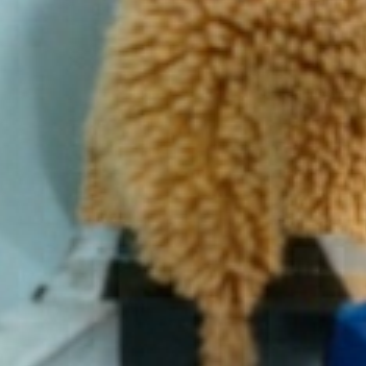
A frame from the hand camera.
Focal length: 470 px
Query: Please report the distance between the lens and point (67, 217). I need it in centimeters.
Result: 9.9 cm
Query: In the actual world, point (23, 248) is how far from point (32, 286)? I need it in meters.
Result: 0.009 m
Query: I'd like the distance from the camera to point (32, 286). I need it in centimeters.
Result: 10.2 cm
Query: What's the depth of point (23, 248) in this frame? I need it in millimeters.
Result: 98 mm
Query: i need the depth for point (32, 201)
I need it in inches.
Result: 3.7 in
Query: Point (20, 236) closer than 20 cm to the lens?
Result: yes
